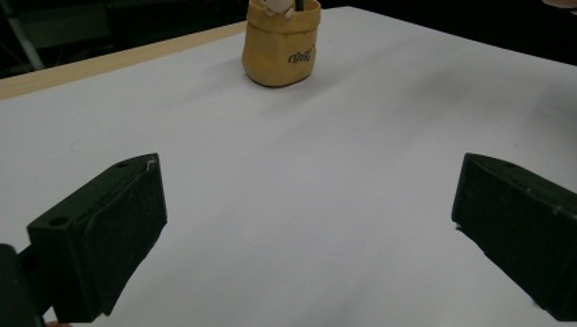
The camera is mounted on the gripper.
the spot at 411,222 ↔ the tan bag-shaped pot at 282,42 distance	21 centimeters
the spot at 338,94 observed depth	33 centimeters
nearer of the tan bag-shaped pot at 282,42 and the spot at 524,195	the spot at 524,195
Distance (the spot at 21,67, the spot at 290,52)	172 centimeters
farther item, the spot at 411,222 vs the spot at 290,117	the spot at 290,117
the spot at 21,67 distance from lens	140 centimeters
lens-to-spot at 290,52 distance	30 centimeters
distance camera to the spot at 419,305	16 centimeters
